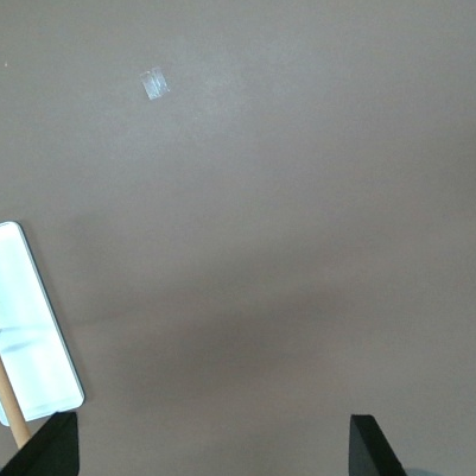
In the direction the gripper is pointing, how far off is the small pale scrap near <152, 78> (inches)?
The gripper's remaining advance to be level with the small pale scrap near <152, 78> is 14.2 inches.
What planar nudge makes the fingers point straight at the small pale scrap near <152, 78> (inches)?
Before approaching the small pale scrap near <152, 78>, the arm must first move 3.6 inches left and 8.6 inches up.
